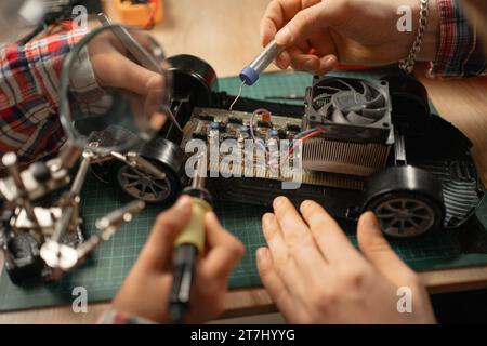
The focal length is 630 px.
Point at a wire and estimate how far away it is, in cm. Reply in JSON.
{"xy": [301, 138], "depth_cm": 60.3}
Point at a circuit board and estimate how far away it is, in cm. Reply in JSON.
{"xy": [259, 147], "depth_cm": 64.5}
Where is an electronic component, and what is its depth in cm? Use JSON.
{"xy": [347, 125], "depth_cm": 58.1}
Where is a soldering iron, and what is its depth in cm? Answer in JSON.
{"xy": [188, 247], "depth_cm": 46.6}
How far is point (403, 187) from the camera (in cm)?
56.8
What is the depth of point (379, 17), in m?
0.676
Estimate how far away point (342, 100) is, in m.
0.602
